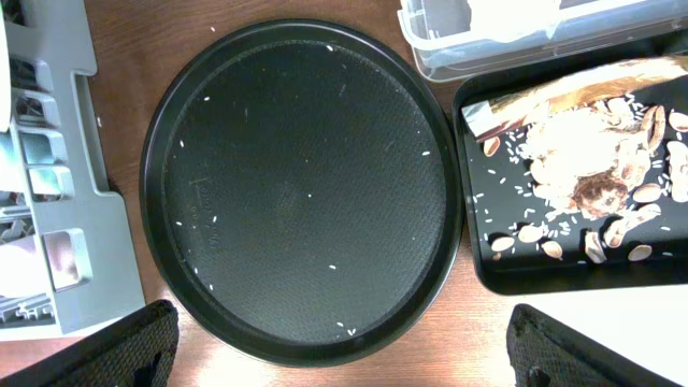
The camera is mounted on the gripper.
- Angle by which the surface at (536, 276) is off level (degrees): 74°
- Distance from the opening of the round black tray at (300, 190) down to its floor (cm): 1.5 cm
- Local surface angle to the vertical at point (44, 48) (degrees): 3°
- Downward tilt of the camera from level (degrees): 74°
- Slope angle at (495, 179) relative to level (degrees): 1°
